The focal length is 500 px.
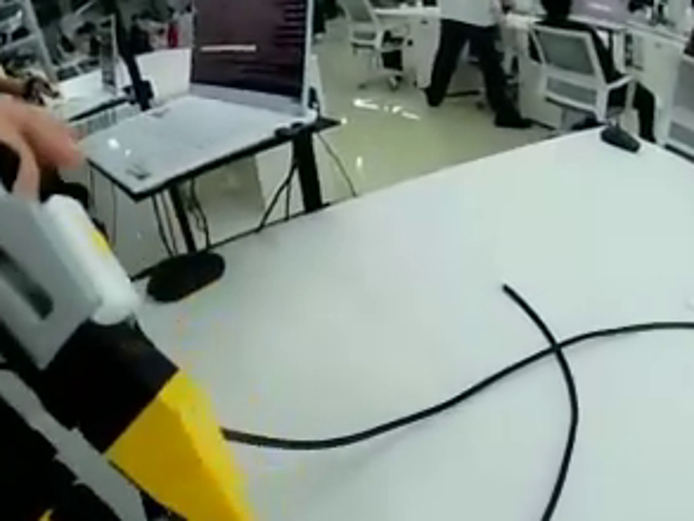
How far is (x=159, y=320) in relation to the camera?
21.17 inches

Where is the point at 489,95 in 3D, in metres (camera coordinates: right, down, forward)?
(1.213, -1.363, 3.847)

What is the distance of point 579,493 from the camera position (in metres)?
0.333

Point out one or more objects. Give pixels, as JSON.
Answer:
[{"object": "black cable", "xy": [572, 436]}]

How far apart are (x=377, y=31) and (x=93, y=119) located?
159.32 inches

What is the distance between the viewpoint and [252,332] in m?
0.513

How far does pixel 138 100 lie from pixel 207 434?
146.8 cm

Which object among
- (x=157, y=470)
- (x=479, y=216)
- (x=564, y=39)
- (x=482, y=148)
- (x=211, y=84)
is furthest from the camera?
(x=482, y=148)

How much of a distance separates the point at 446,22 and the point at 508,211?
3678 mm

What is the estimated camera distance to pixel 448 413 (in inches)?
16.14

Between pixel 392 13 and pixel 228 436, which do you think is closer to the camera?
pixel 228 436

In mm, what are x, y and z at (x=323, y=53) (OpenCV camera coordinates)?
(-138, -2474, 5629)

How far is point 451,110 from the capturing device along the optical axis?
13.691 feet

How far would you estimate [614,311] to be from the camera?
0.522 m

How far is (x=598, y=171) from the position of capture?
0.871 metres

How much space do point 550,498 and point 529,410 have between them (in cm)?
8.9

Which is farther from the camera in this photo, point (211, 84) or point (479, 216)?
point (211, 84)

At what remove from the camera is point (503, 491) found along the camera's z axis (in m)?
0.341
